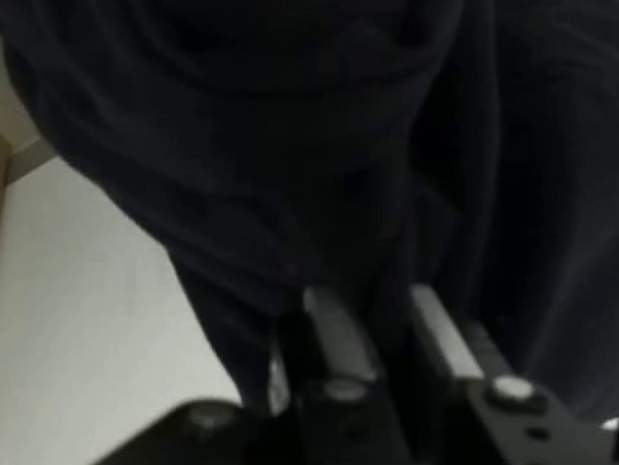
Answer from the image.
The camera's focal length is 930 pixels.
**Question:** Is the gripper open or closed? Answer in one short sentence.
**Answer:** The gripper looks nearly closed, with only a narrow gap between its fingers.

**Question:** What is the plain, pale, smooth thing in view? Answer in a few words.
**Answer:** A flat white surface

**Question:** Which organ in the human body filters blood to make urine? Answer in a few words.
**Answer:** The kidney

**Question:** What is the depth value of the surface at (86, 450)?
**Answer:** It's roughly 1176 mm from the lens.

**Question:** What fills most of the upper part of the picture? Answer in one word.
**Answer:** Fabric

